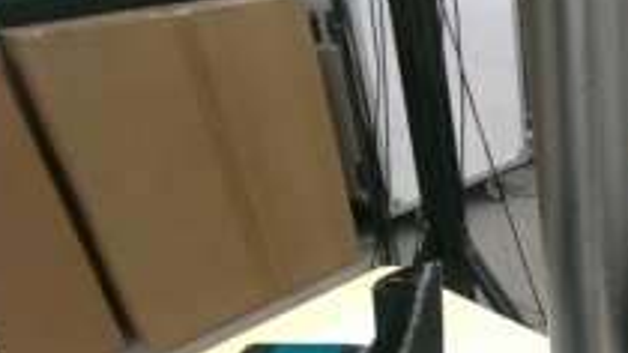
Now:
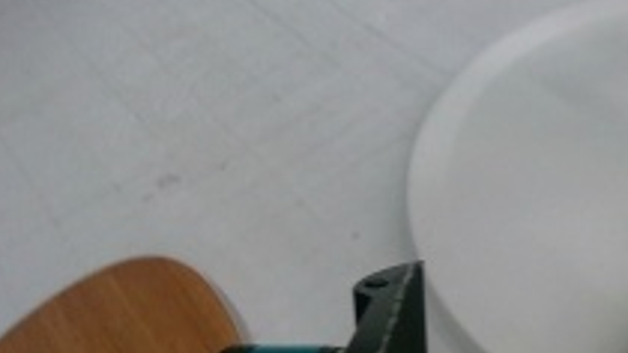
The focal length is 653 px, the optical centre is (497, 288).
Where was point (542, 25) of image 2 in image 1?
out of view
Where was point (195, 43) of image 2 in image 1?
out of view
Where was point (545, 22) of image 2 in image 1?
out of view
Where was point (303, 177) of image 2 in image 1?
out of view
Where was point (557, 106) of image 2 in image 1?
out of view
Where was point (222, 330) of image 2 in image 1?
out of view
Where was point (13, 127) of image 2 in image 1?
out of view
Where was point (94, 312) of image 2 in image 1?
out of view
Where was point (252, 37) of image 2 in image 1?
out of view
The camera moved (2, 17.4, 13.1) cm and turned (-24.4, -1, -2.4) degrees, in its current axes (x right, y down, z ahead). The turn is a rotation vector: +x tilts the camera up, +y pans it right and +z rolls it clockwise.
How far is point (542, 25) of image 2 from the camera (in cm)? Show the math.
In image 1: out of view, so can't triangulate
Depth by eye ≈ 26.3 cm
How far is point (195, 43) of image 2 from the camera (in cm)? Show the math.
In image 1: out of view, so can't triangulate
Depth by eye ≈ 30.0 cm
